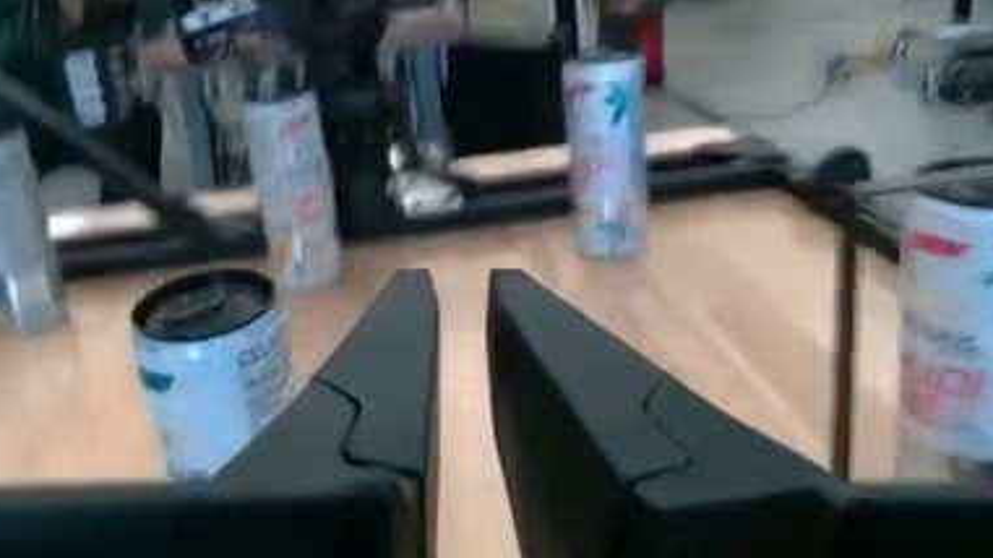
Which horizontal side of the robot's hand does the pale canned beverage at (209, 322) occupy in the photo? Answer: left
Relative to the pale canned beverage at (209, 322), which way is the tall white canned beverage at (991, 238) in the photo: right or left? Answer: right
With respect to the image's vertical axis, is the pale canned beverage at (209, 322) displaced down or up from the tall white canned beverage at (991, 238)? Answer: down
